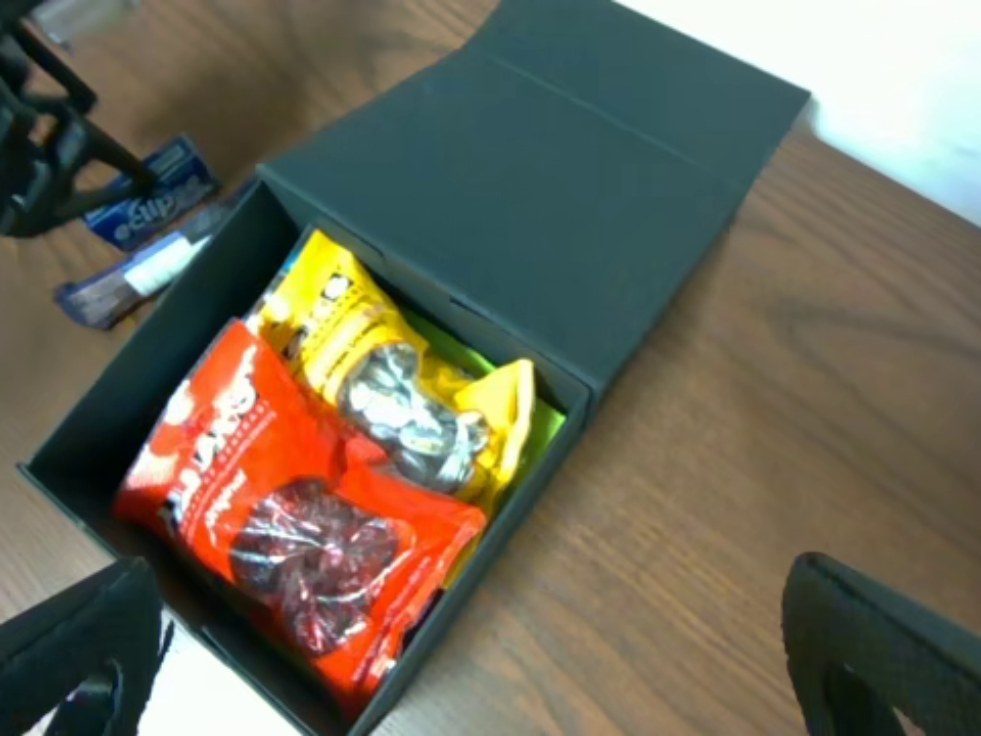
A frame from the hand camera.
[request] Report the depth value at the Haribo bag at pixel <256, 483>.
[reply] 293 mm
[request] For the Haribo bag at pixel <256, 483>, what's the left/right correction for the gripper?
[reply] Left by 92 mm
